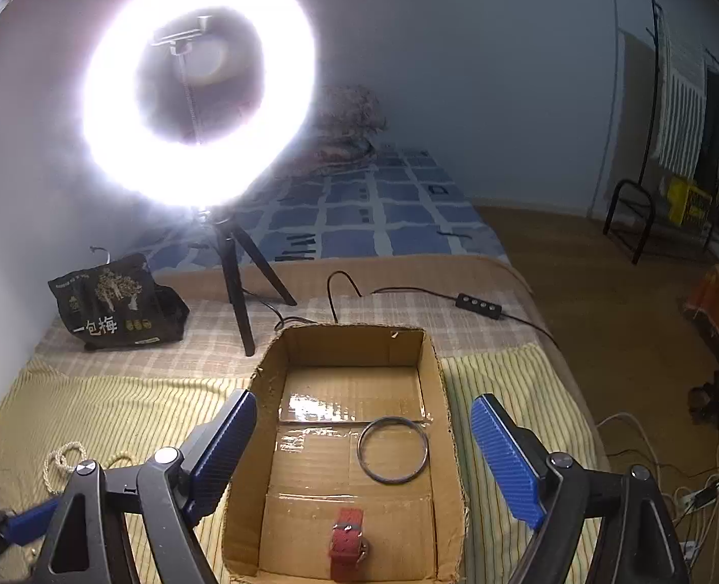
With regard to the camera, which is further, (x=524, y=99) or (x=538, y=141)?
(x=538, y=141)

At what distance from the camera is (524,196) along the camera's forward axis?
160.4 cm

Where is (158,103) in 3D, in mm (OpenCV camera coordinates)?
(-223, -214, 248)

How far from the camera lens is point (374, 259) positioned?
1.870 feet

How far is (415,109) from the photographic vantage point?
1.354m

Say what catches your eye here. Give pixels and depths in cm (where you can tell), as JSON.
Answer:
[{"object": "thin dark ring bangle", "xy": [392, 450]}, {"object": "red-strapped watch", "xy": [347, 548], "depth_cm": 16.1}, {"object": "cardboard box", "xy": [440, 462], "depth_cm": 24.2}, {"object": "tripod", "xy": [232, 274], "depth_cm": 37.7}]

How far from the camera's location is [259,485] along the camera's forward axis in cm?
23.6

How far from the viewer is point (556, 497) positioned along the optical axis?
52mm

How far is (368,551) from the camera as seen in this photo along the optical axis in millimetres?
197

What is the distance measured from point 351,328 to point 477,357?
16.4 cm

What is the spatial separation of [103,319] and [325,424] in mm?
391

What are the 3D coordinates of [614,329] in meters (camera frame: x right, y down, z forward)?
(0.908, 0.120, 0.833)

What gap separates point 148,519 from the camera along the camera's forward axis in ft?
0.141

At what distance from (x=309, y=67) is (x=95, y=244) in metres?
0.772

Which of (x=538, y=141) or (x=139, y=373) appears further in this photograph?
(x=538, y=141)

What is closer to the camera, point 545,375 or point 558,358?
point 545,375

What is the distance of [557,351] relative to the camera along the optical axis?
0.389 m

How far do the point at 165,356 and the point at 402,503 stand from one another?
379 mm
